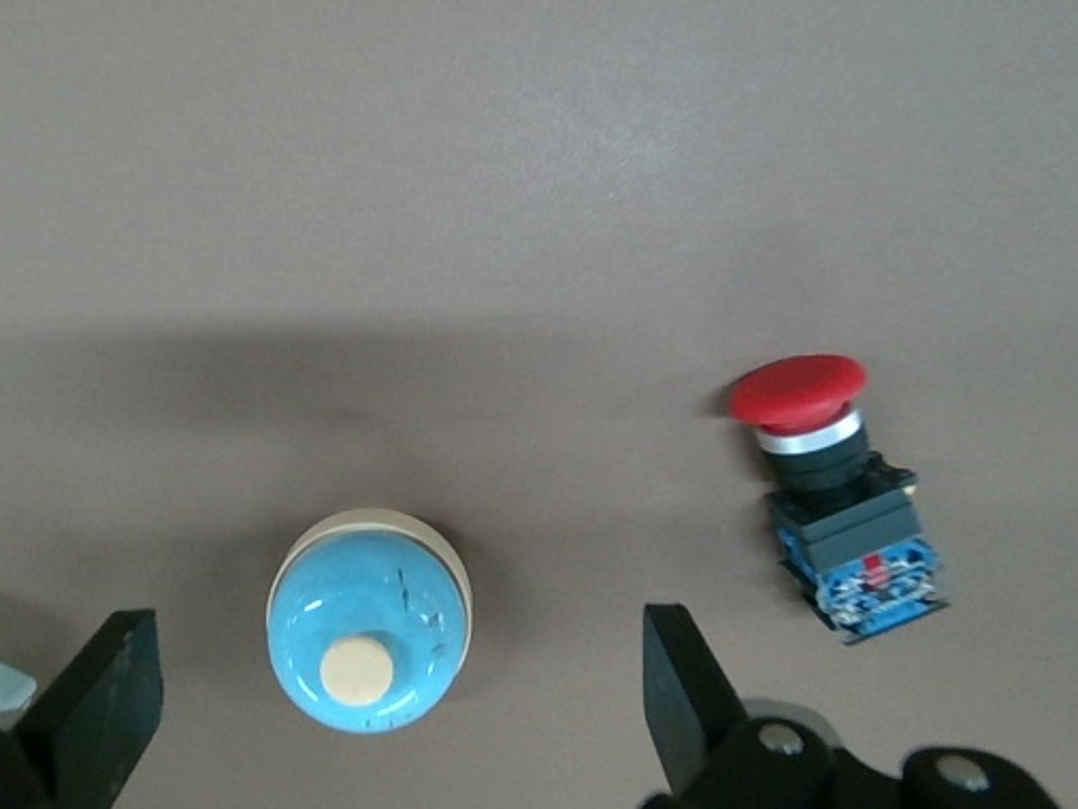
Measured side to side, is the blue bell larger than 9 cm?
Answer: Nope.
camera to the blue bell distance pls
Report lengths in centimeters.
Answer: Around 22.8 cm.
